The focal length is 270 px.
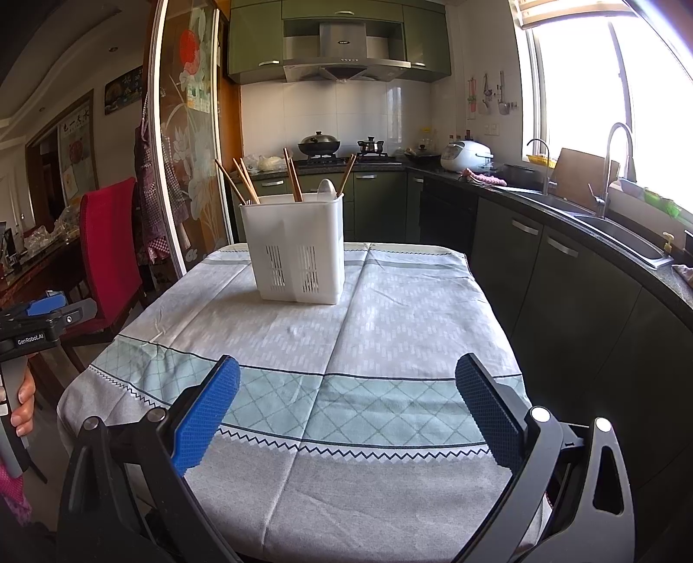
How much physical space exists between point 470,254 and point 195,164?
1452 mm

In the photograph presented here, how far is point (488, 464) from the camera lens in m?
0.171

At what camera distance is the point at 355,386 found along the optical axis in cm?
26.6

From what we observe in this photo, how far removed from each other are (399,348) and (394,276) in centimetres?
18.4

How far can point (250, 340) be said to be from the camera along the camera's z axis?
337 millimetres

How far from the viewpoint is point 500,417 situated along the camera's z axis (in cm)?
6.9

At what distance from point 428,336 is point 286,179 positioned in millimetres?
1662

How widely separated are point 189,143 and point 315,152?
1.002m

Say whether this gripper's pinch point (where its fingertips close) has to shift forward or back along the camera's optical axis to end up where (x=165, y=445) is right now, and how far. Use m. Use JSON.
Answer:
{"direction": "back", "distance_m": 0.074}

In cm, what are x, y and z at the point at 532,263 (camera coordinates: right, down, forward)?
(64.0, -7.6, 73.8)

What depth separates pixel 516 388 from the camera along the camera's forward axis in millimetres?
237

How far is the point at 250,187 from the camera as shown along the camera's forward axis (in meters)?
0.374

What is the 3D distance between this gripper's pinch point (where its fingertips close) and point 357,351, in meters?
0.188

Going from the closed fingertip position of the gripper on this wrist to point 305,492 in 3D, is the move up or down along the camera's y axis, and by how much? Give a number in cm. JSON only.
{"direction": "down", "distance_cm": 13.0}

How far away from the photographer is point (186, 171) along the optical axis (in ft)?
3.404

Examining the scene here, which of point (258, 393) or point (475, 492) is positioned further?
point (258, 393)

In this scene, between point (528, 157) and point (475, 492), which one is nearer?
point (475, 492)

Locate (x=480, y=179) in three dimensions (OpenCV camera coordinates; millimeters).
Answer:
(622, -485, 1038)

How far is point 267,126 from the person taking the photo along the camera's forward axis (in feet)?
6.323

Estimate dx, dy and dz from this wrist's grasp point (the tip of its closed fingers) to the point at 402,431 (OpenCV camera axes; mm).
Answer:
(53, 98, 86)

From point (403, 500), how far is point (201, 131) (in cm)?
168.8

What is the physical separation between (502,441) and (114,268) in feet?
4.436

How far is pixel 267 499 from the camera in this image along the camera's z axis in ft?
0.520

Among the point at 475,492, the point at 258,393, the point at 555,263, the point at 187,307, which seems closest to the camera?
the point at 475,492

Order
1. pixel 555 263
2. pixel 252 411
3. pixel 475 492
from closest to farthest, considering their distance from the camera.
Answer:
pixel 475 492 → pixel 252 411 → pixel 555 263

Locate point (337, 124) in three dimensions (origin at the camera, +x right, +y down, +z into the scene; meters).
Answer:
(-0.059, -1.394, 2.004)

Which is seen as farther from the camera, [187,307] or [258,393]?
[187,307]
